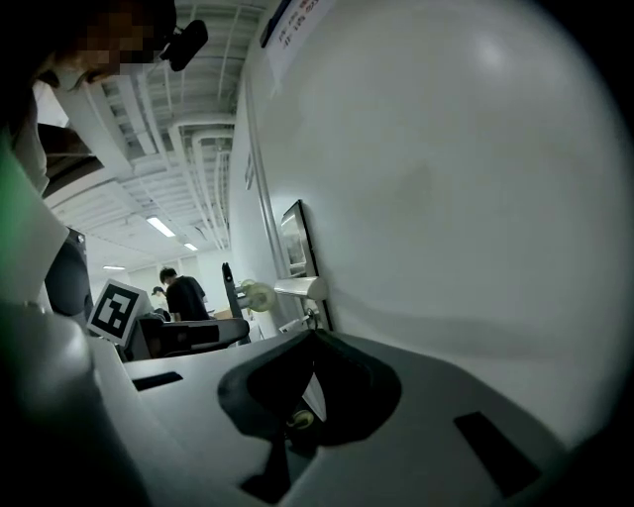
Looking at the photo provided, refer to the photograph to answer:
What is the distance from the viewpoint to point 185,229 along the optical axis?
8.295 ft

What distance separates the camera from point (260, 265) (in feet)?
2.464

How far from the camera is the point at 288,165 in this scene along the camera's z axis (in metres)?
0.235

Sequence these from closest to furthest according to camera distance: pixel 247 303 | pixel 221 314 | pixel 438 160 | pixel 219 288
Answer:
pixel 438 160 → pixel 247 303 → pixel 221 314 → pixel 219 288

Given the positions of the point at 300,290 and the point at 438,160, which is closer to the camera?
the point at 438,160

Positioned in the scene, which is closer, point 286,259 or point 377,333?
point 377,333

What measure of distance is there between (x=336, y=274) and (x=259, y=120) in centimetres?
45.5

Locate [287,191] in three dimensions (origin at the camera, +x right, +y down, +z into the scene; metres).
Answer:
(-0.052, -0.116, 0.258)

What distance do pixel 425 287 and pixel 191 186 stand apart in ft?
7.339

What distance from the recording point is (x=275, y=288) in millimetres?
208

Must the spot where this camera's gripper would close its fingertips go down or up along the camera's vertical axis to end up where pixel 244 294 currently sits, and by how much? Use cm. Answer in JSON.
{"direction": "down", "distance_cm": 11.1}

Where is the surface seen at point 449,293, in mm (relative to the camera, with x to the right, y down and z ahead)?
(99, 29, 88)

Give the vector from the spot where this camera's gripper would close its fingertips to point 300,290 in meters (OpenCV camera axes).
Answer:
(-0.008, -0.020, 0.031)

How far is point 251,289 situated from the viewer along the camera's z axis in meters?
0.562

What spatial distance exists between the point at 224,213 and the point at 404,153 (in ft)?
9.859

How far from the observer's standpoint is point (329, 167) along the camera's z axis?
0.527 ft

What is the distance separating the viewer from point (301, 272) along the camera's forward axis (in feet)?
0.805

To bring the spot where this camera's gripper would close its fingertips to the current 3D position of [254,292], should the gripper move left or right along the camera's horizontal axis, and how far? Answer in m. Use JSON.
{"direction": "left", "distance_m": 0.239}

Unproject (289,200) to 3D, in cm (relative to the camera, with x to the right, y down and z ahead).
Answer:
(-4.8, -9.9, 25.8)

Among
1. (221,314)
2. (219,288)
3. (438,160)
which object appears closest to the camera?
(438,160)

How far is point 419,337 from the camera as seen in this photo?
0.368 feet

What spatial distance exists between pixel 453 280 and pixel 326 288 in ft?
0.338

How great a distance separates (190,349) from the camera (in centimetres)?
11.7

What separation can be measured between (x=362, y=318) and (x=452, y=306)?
0.104 m

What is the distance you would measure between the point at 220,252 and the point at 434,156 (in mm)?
5487

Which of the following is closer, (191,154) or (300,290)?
(300,290)

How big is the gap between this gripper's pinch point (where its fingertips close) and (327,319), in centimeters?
14.1
